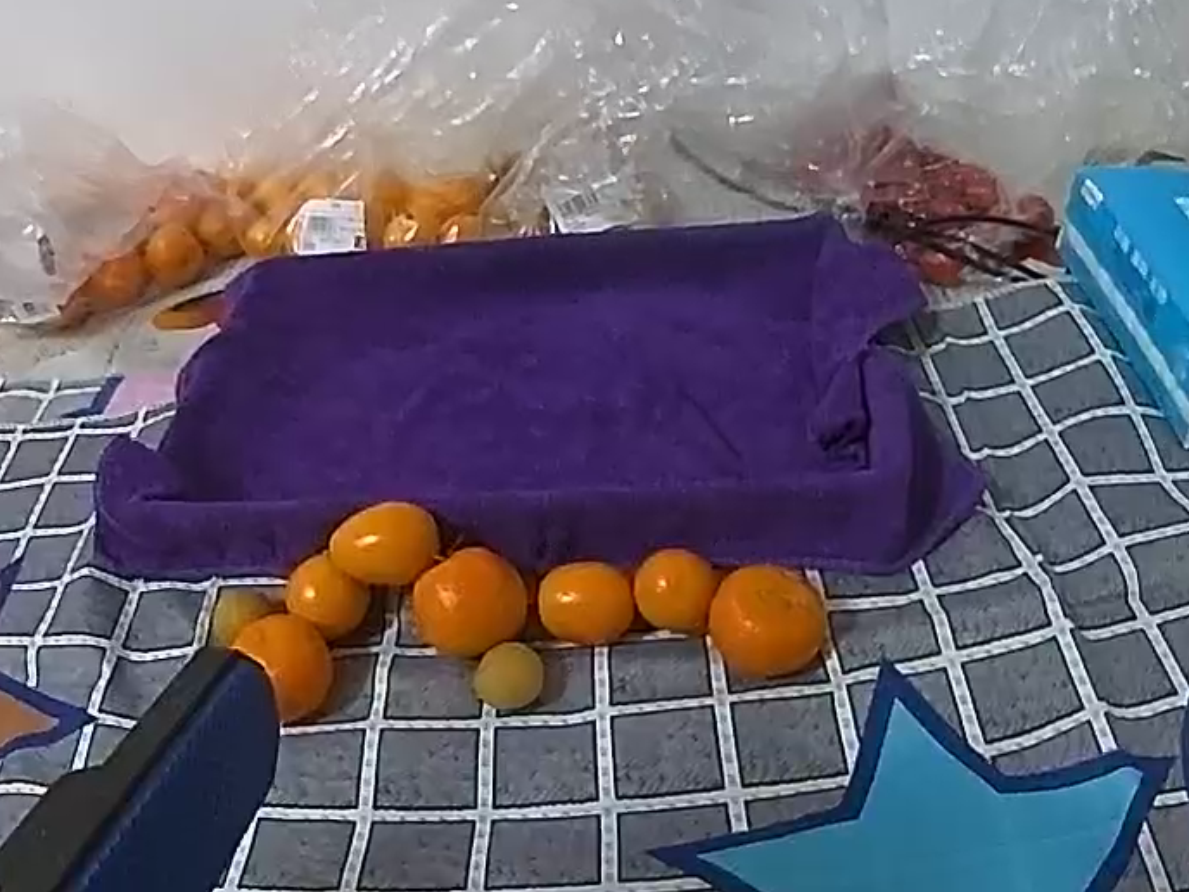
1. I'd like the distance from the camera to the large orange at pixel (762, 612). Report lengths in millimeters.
Its depth is about 369 mm.
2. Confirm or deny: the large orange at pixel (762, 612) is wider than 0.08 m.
nope
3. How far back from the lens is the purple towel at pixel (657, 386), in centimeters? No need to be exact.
It's about 51 cm away.
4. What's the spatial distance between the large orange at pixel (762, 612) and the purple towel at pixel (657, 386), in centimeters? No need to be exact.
Around 17 cm, point to point.
